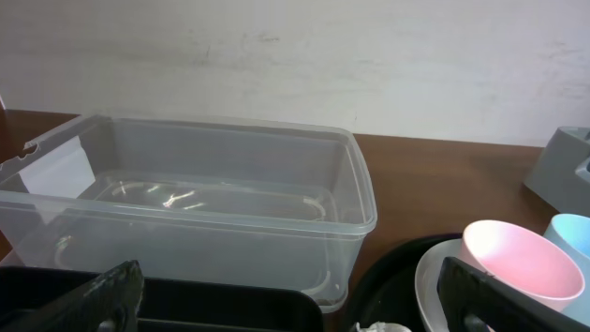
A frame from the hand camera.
Q: Report the depth value at the spot at <367, 239>. Roughly is fine.
A: Around 365 mm.
Q: Let me know whether the spot at <169, 188> is farther from the camera than 200 mm. Answer yes or no.
A: yes
Q: Camera distance of the spot at <20, 174>? Roughly is fine.
A: Depth: 265 mm.
Q: I'd like the distance from the camera to the spot at <109, 296>. Roughly is fine.
A: I'd estimate 77 mm.
Q: What's the depth to the spot at <258, 316>? Roughly is fine.
A: Around 250 mm.
Q: How far from the camera would you say the spot at <300, 52> is? Roughly is fine.
A: Somewhere near 559 mm.
Q: Say how far the spot at <258, 316> is from the spot at <109, 296>. Roughly is fine.
A: It comes to 196 mm.
